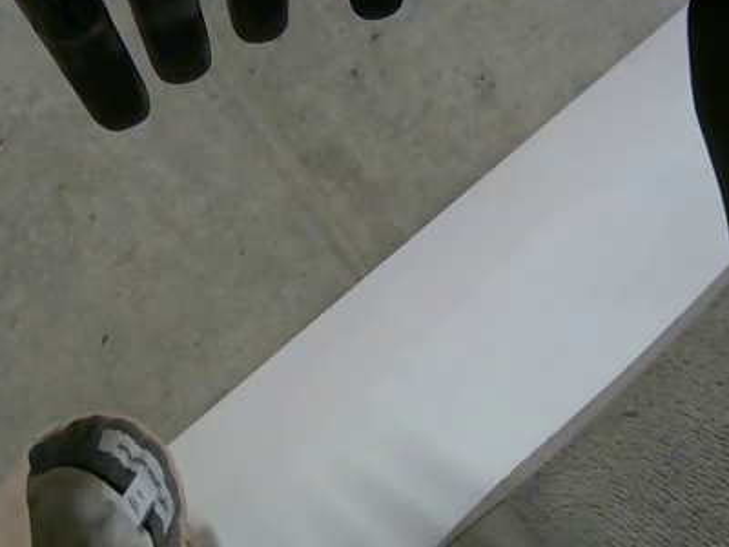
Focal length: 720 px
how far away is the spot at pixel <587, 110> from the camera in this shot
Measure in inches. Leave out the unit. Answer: 26.3
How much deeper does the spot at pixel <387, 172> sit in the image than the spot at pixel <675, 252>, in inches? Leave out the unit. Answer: 11.7
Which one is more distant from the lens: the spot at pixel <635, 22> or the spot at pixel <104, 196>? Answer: spot at pixel <635, 22>
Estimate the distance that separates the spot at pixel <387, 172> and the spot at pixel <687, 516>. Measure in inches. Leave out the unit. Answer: 19.0
